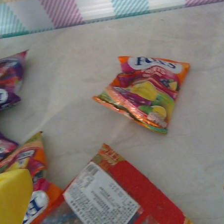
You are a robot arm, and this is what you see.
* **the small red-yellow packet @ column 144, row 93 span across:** 11 centimetres
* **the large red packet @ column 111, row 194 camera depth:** 25 centimetres
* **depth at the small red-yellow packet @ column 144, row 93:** 30 centimetres
